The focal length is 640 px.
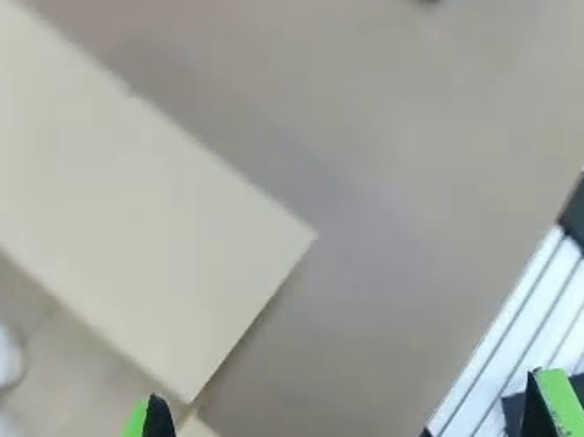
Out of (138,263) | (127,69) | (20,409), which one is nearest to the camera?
(138,263)

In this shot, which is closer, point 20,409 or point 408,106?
point 20,409

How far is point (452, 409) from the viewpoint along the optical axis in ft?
1.99

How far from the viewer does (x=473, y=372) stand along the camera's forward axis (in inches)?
24.15

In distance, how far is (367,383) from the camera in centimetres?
46.0

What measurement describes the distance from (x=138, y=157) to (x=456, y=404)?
0.41 m

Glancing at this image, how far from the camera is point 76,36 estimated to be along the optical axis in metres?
0.49

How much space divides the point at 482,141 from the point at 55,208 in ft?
1.08

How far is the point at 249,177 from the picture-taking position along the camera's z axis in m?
0.48

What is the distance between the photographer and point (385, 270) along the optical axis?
18.73 inches

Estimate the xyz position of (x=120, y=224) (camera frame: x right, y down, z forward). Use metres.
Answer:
(-0.099, 0.004, 0.359)

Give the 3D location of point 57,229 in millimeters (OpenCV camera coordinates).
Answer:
(-138, 7, 358)

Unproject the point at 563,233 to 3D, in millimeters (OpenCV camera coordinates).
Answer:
(291, 16, 642)

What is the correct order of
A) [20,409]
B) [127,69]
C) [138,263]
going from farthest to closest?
[127,69] → [20,409] → [138,263]

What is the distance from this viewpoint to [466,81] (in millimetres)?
507

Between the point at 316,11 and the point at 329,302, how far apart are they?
0.24m

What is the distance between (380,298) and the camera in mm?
472

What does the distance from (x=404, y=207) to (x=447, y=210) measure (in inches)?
1.34

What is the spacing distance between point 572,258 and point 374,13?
34.0cm

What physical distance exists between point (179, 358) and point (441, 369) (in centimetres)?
21.3

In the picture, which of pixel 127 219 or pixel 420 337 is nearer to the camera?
pixel 127 219

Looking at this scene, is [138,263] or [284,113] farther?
[284,113]

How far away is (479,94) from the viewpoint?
505 millimetres
